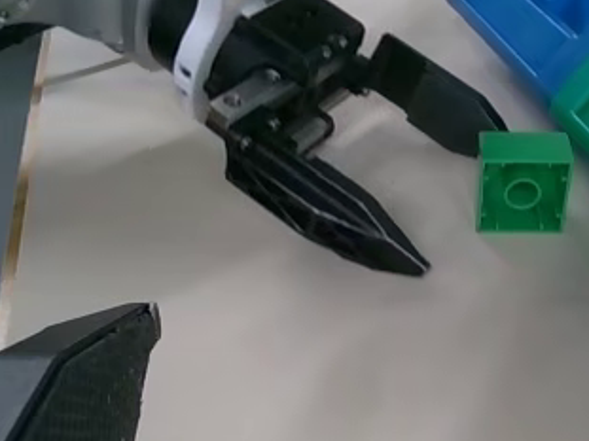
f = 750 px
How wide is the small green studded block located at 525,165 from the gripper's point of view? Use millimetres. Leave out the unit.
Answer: 32
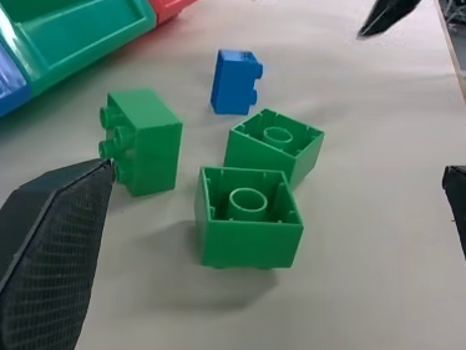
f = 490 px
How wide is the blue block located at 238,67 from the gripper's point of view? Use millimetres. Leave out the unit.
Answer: 21
